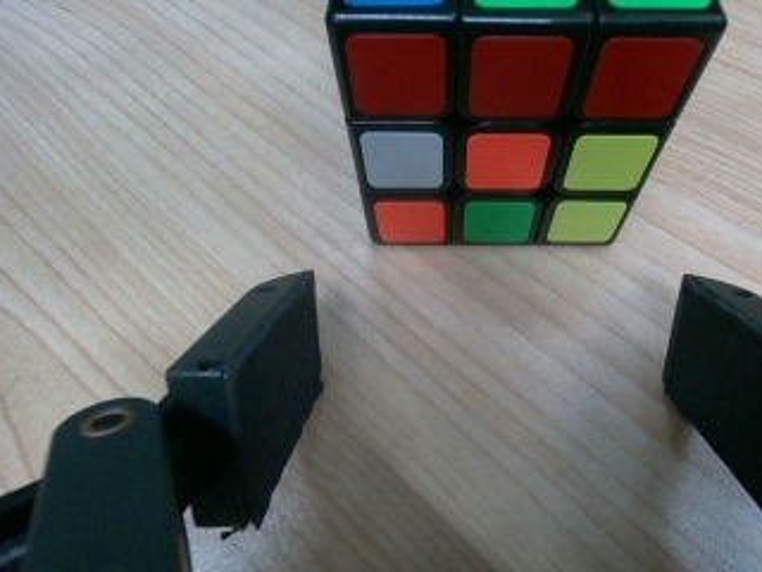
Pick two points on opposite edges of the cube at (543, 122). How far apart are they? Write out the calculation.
Physical size ≈ 5.4 cm
Endpoints: (346, 122), (675, 122)
Size in the image = 675 - 346 = 329 px
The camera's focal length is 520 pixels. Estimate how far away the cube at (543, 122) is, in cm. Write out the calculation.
Distance = focal length * physical size / size in the image = 520 * 5.4 / 329 = 8.5 cm
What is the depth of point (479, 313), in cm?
11.1
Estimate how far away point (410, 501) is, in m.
0.093
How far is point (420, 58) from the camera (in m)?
0.075
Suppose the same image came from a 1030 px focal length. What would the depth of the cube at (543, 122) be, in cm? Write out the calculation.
Distance = focal length * physical size / size in the image = 1030 * 5.4 / 329 = 16.9 cm
